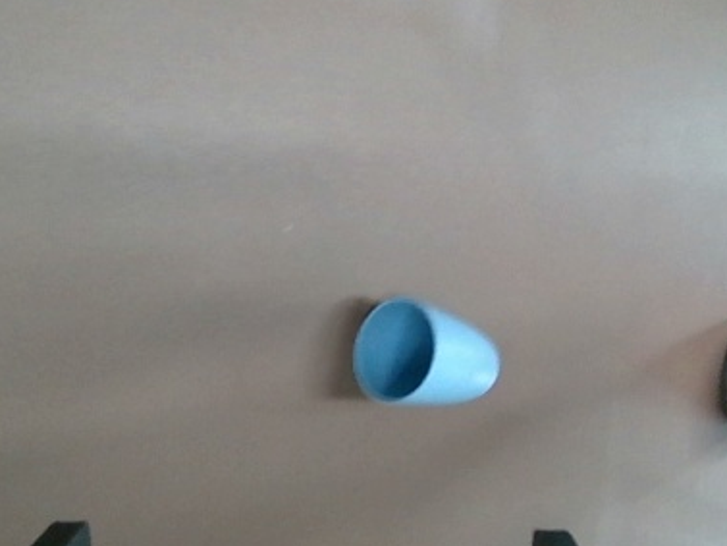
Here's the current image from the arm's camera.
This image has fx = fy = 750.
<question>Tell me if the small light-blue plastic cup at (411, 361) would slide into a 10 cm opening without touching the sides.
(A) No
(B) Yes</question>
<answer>(B)</answer>
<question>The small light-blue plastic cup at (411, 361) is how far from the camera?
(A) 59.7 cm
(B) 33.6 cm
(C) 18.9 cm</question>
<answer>(A)</answer>
